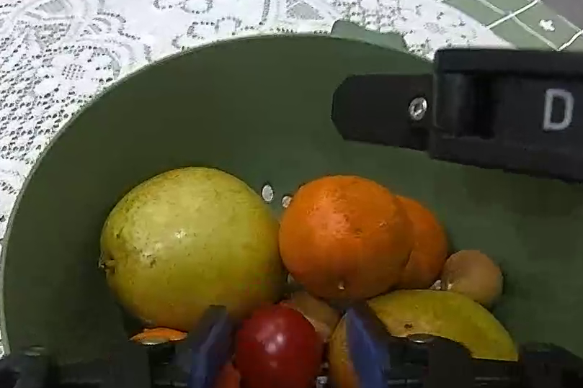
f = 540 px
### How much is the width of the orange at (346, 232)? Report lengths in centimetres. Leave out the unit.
4.5

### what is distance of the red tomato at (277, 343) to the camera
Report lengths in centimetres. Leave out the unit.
17.0

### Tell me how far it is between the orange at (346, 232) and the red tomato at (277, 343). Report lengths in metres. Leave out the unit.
0.042

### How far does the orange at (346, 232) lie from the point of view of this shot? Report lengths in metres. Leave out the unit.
0.173

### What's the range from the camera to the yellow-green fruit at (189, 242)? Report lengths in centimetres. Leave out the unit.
17.5

